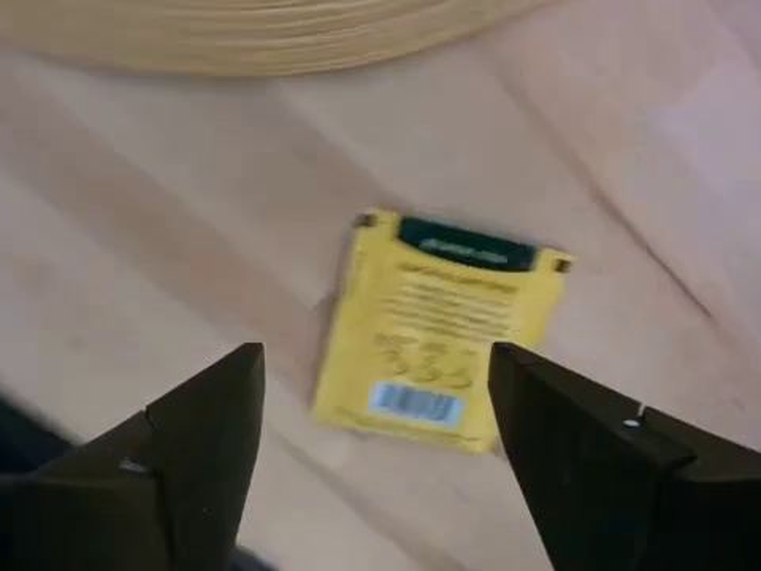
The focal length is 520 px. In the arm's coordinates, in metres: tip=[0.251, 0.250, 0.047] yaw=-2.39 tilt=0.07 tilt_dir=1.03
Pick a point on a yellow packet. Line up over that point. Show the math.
Yellow packet: pixel (449, 287)
Where the gripper would land: (385, 280)
Offset right in the picture ≈ 0.020 m
Offset up in the picture ≈ -0.002 m
Picture right, in the arm's axes = (cos(yaw), sin(yaw)) = (cos(-2.39), sin(-2.39)) = (-0.731, -0.683)
Picture up, in the arm's axes = (-sin(yaw), cos(yaw)) = (0.683, -0.731)
Move = offset right × picture right + offset up × picture up = 0.020 × (-0.731, -0.683) + (-0.002) × (0.683, -0.731) = (-0.016, -0.012) m
New position = tip + move = (0.251, 0.250) + (-0.016, -0.012) = (0.235, 0.238) m
Length of the move = √((-0.016)² + (-0.012)²) = 0.02000 m
Lined up before moving (within 0.02 m)? 0.02000 ≥ 0.02, so no
